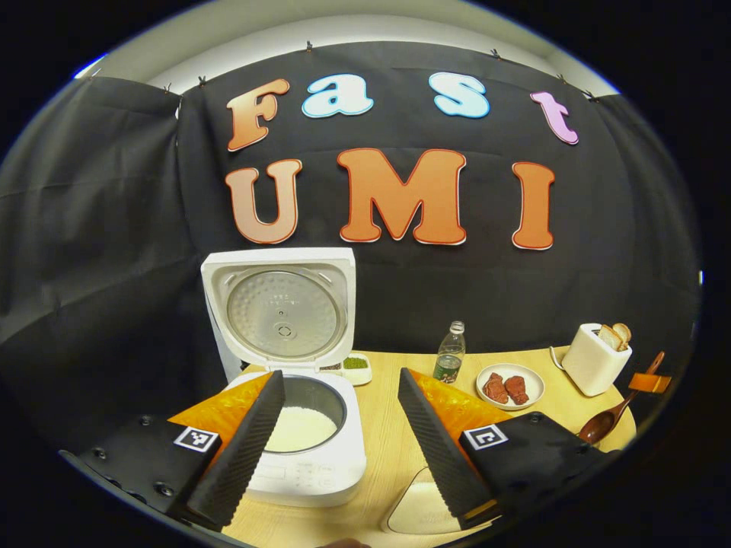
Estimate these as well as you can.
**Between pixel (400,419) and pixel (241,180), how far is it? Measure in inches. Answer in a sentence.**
My estimate is 37.0 inches.

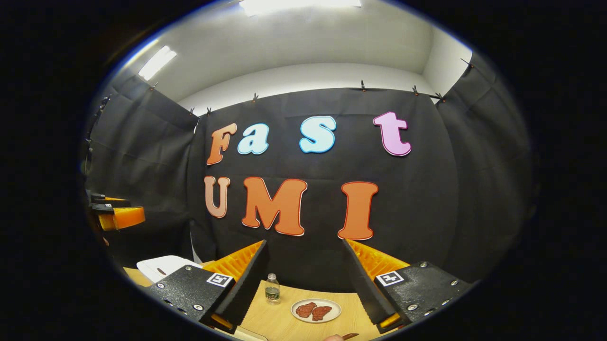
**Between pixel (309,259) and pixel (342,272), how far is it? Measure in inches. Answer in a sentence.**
My estimate is 6.9 inches.

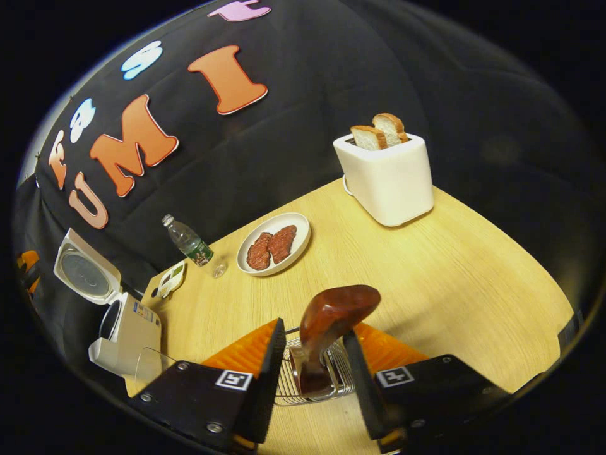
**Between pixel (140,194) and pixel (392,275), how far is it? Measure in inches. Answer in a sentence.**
My estimate is 31.5 inches.

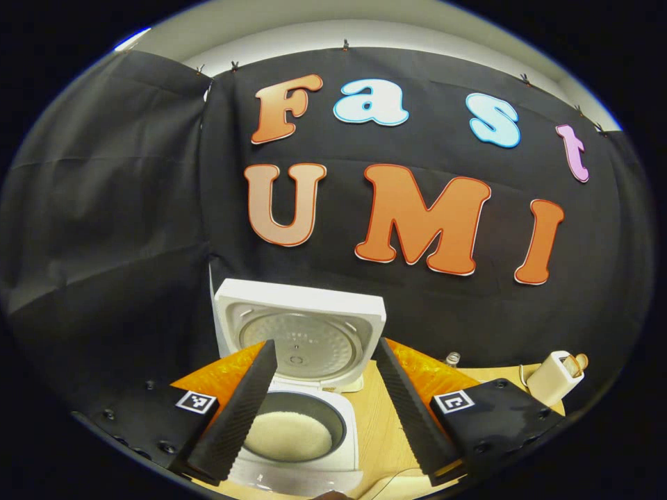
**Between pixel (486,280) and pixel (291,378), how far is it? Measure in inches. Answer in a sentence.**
My estimate is 22.9 inches.

